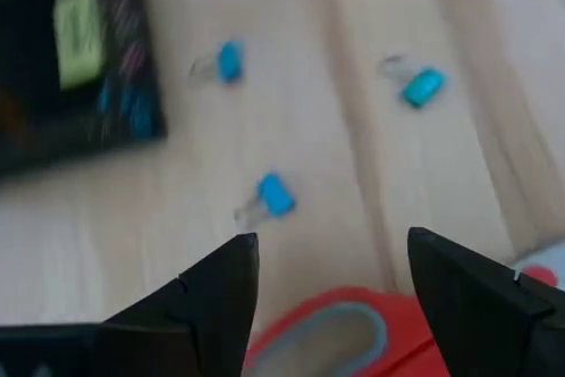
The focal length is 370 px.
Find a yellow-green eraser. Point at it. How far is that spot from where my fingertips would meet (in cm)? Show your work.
Where the fingertips would meet: at (332, 240), depth ≈ 11.0 cm
Yellow-green eraser: at (79, 31), depth ≈ 17.9 cm
Forward = object depth − fingertip depth = 17.9 − 11.0 = 6.9 cm
Right of the fingertips ≈ -11.8 cm
Down from the fingertips ≈ -9.1 cm
Total distance = √(forward² + right² + down²) = √(6.9² + (-11.8)² + (-9.1)²) = 16.4 cm
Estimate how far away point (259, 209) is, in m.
0.156
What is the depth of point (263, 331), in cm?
14.6
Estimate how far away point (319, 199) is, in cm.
15.3
